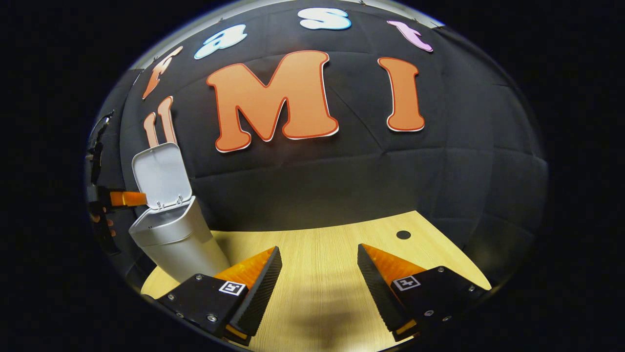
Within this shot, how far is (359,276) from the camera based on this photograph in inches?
13.46

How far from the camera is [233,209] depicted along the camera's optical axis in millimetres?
483

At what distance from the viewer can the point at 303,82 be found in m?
0.334

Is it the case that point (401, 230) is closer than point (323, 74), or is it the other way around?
point (323, 74)

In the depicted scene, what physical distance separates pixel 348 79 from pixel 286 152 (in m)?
0.292

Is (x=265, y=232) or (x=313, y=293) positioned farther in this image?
(x=265, y=232)

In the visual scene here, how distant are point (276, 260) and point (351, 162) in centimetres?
37.0

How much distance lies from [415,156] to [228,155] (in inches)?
23.20

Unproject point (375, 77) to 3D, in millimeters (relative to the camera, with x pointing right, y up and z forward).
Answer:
(181, 336, 333)

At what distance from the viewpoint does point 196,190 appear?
439 millimetres

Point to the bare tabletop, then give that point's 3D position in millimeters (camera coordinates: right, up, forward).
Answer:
(317, 244), at (15, -249, 490)

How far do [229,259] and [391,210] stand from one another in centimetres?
63.5

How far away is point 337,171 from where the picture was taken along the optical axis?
0.446 meters

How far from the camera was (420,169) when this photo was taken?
1.504ft

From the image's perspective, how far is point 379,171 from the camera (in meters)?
0.452

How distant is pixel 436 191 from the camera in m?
0.502

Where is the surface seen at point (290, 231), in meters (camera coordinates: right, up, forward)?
(-0.085, -0.224, 0.561)

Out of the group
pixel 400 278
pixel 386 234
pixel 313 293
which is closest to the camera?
pixel 400 278
